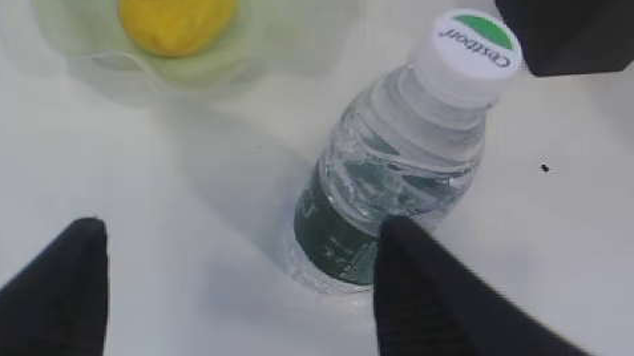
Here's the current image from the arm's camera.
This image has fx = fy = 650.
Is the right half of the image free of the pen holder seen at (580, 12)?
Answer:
No.
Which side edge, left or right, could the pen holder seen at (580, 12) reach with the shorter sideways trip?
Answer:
Right.
